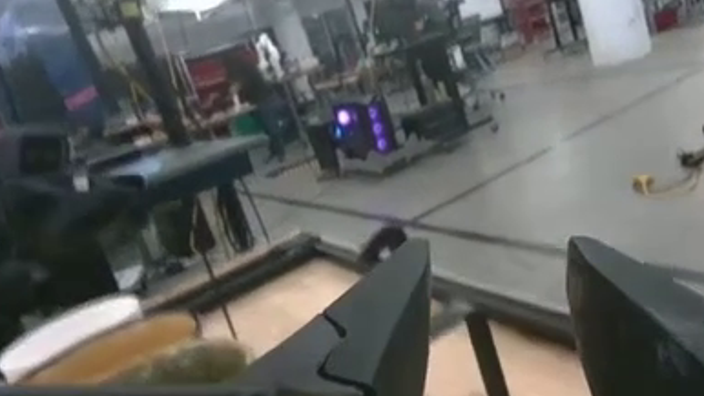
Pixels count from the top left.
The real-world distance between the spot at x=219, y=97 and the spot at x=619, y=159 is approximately 344.2 cm.
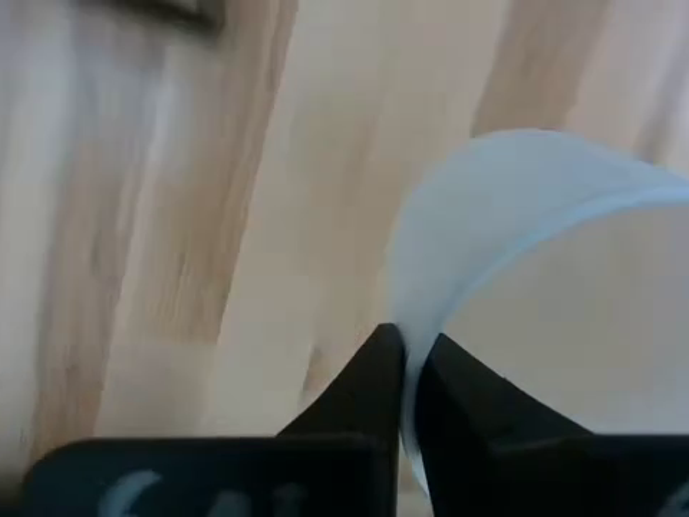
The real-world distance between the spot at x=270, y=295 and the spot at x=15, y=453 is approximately 12.9 cm.
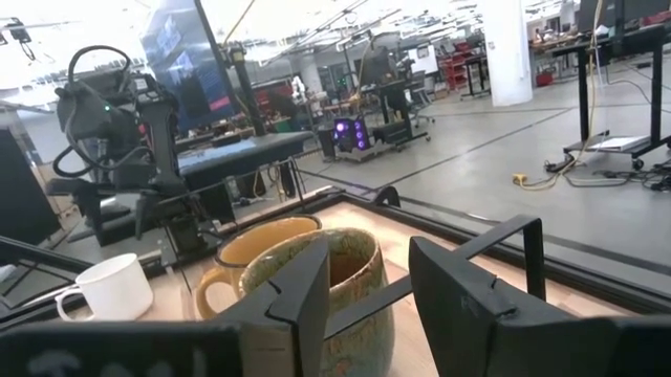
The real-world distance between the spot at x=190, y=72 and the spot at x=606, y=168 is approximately 325.3 cm.
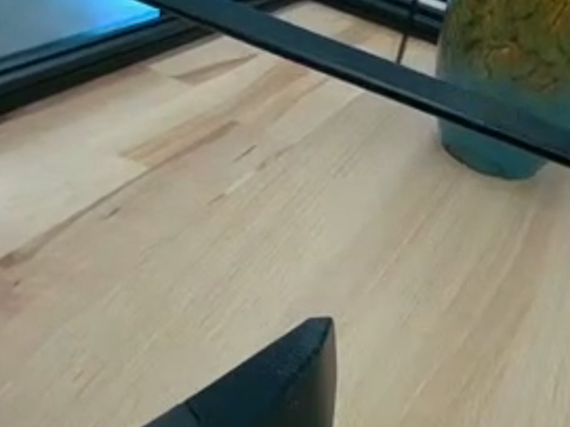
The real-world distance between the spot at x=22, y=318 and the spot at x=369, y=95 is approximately 34.6 cm.
